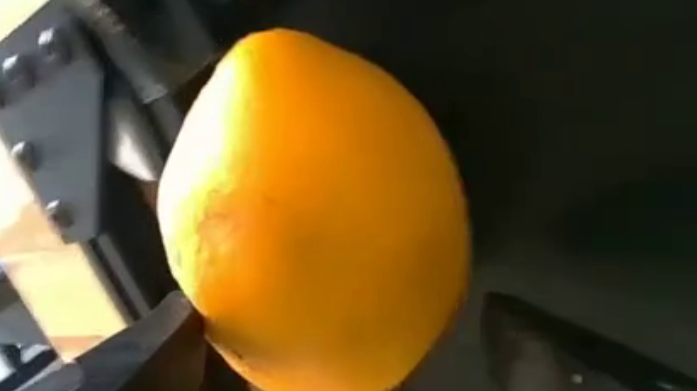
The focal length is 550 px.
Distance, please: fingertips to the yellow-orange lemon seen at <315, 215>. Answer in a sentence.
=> The yellow-orange lemon seen at <315, 215> lies roughly 3.5 centimeters from the fingertips.
